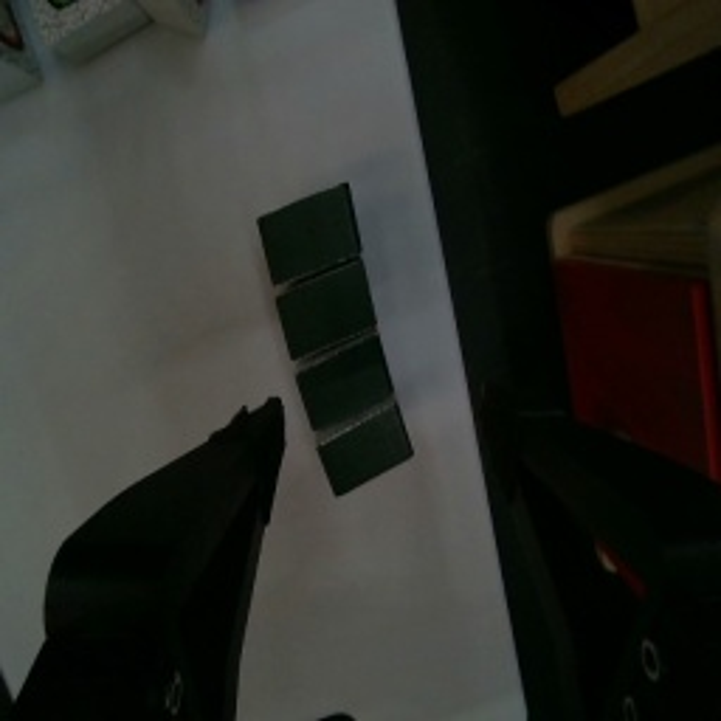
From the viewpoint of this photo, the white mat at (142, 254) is twenty-one centimetres away.
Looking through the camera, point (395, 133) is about twenty-one centimetres away.
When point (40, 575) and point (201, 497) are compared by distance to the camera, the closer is point (201, 497).
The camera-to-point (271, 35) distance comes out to twenty centimetres.
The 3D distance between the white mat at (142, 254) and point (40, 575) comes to fourteen centimetres.
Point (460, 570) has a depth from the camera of twenty-five centimetres.
